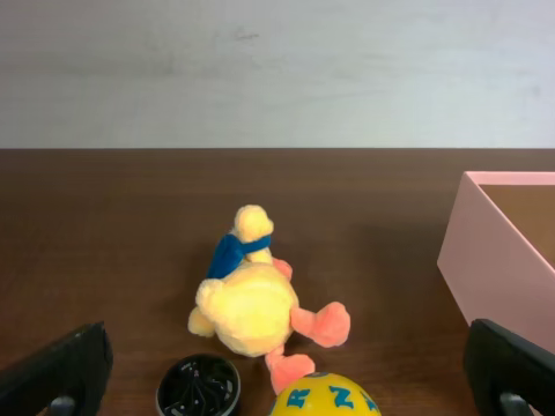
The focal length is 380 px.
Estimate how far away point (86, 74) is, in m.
0.55
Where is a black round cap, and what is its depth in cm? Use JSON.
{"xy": [198, 387], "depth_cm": 23.1}
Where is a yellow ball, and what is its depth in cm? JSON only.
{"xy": [324, 396], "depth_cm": 18.8}
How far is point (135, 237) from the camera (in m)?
0.41
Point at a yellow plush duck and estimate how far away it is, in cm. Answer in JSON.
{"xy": [249, 303], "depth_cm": 25.7}
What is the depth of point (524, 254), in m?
0.24
